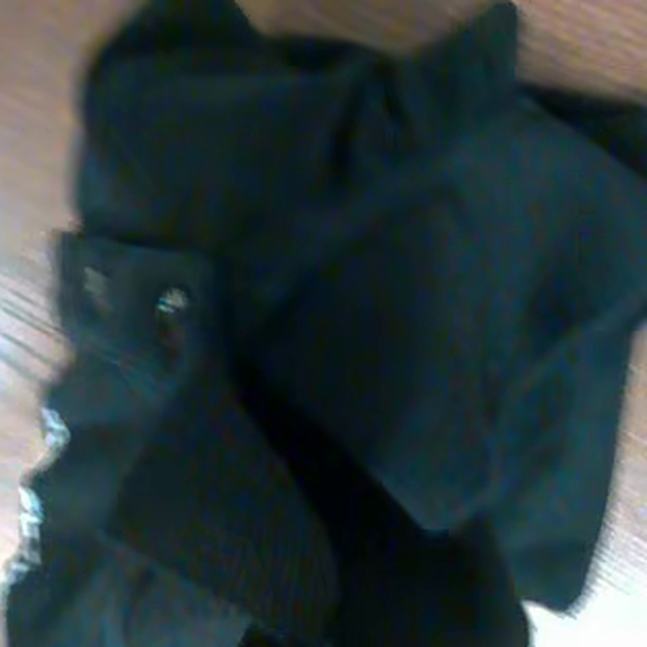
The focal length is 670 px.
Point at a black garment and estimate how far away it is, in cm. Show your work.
Location: (379, 251)
Opposite edges: (63, 324), (619, 410)
Apparent span = √((619 − 63)² + (410 − 324)²) = 563 px
Real span ≈ 21.3 cm
Depth = focal length × real span ÷ apparent span = 670 × 21.3 ÷ 563 = 25.3 cm
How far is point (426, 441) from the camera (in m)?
0.233
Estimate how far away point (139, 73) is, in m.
0.254
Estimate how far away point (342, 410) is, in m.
0.240
